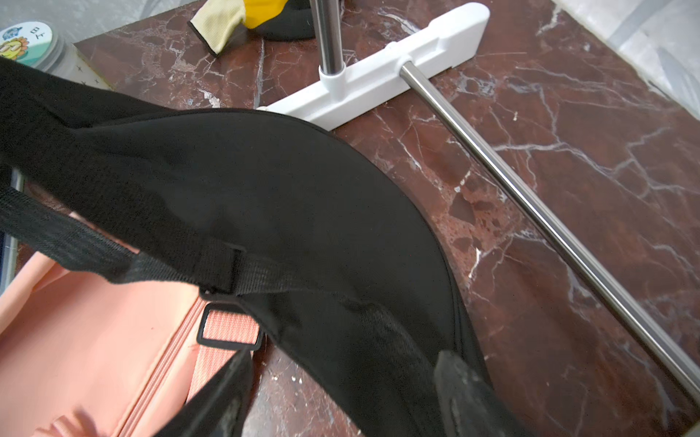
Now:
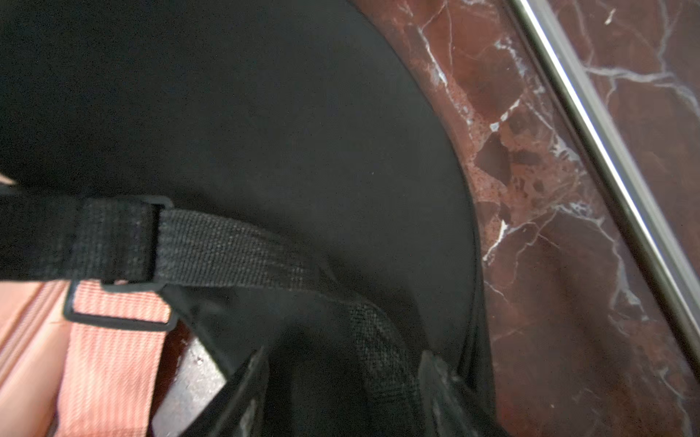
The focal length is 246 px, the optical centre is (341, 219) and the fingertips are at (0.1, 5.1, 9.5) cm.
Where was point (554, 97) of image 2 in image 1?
[485, 168]
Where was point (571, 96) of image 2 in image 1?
[492, 166]
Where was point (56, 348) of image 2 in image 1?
[188, 366]
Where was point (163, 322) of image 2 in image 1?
[252, 343]
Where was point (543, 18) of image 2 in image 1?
[464, 127]
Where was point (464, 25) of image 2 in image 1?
[425, 133]
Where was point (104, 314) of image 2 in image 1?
[219, 339]
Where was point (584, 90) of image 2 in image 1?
[499, 162]
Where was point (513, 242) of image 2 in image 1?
[487, 262]
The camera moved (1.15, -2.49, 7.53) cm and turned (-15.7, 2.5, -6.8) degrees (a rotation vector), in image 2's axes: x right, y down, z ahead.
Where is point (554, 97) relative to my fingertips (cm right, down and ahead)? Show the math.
In image 1: (485, 168)
Lens distortion: small
With the camera's turn undone = (485, 168) rotated by (15.7, -2.5, 6.8) degrees = (492, 113)
Parallax in x = 492 - 554 = -62 px
Pixels from centre = 492 - 341 = 151 px
Depth = (focal length * move right - pixels from centre * move ahead) / parallax = (246 * 1.15 - 151 * 7.53) / (-62) = (282.9 - 1137.03) / (-62) = -854.13 / (-62) = 13.8 cm
Right of the camera: about 12.0 cm
Down from the camera: about -6.4 cm
From the fingertips = (right, down, depth) - fingertips = (12.0, -6.4, 13.8) - (0.1, 5.1, 9.5) = (11.9, -11.5, 4.3) cm
Between the fingers? no
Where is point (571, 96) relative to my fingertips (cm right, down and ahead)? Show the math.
In image 1: (492, 166)
Lens distortion: small
With the camera's turn undone = (492, 166) rotated by (15.7, -2.5, 6.8) degrees = (500, 112)
Parallax in x = 500 - 571 = -71 px
Pixels from centre = 500 - 341 = 159 px
Depth = (focal length * move right - pixels from centre * move ahead) / parallax = (246 * 1.15 - 159 * 7.53) / (-71) = (282.9 - 1197.27) / (-71) = -914.37 / (-71) = 12.9 cm
Right of the camera: about 12.1 cm
Down from the camera: about -6.1 cm
From the fingertips = (right, down, depth) - fingertips = (12.1, -6.1, 12.9) - (0.1, 5.1, 9.5) = (12.0, -11.2, 3.4) cm
Between the fingers? no
